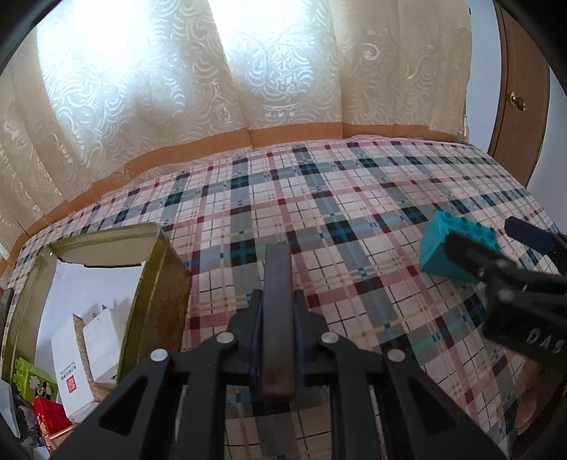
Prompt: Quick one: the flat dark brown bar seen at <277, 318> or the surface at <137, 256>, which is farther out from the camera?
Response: the surface at <137, 256>

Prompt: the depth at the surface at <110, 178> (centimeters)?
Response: 26.8 cm

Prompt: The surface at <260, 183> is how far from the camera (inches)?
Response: 9.4 in

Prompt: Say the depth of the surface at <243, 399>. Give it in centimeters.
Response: 9.8 cm

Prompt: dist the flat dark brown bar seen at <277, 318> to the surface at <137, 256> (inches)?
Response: 5.1 in

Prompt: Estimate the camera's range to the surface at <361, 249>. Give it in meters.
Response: 0.164 m

